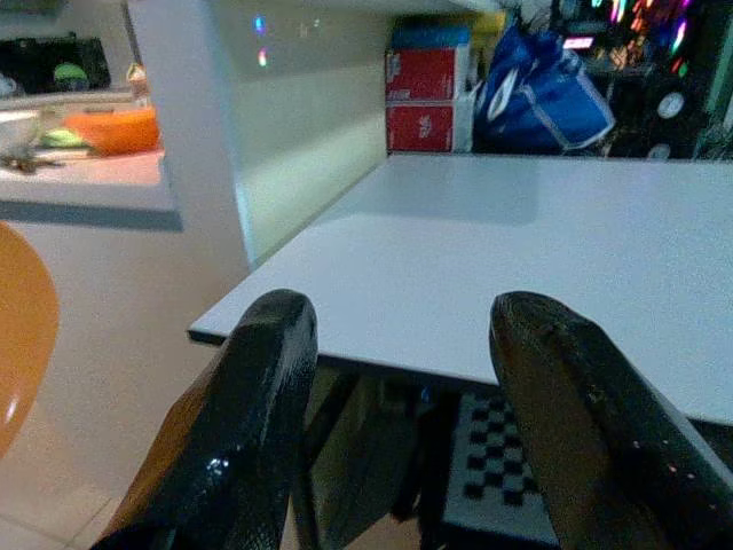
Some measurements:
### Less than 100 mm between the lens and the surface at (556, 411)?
yep

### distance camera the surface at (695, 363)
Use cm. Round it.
33 cm

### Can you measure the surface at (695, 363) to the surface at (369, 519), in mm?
805 mm

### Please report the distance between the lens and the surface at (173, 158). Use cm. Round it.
53 cm

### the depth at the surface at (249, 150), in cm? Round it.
54 cm

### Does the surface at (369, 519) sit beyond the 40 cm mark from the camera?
yep

